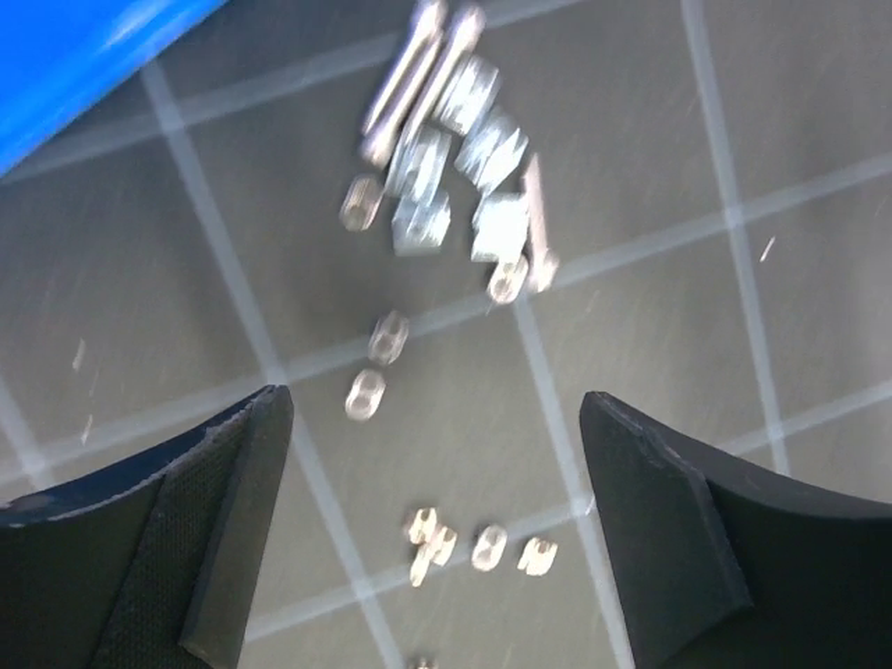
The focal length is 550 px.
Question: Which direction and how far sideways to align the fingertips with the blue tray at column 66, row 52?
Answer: left 126 millimetres

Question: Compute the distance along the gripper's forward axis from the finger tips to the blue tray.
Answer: 113 millimetres

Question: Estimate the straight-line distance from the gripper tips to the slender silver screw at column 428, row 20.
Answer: 150 millimetres

